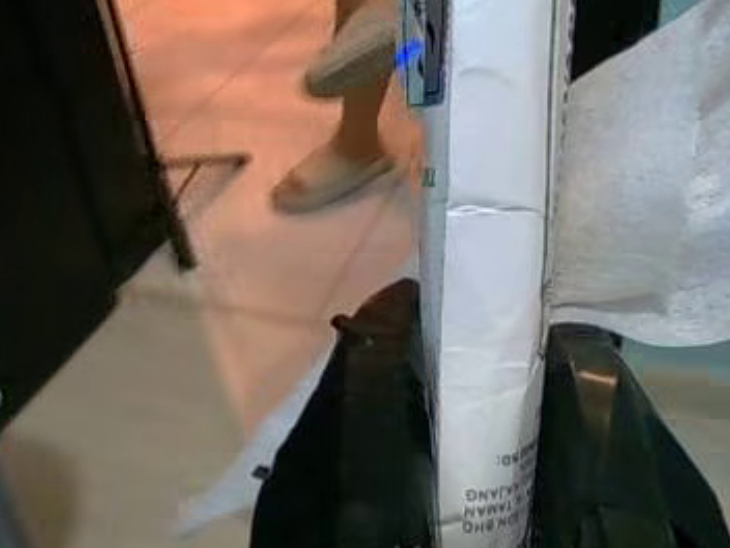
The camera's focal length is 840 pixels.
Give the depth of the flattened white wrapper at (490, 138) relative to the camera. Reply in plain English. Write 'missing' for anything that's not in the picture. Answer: The depth is 0.067 m.
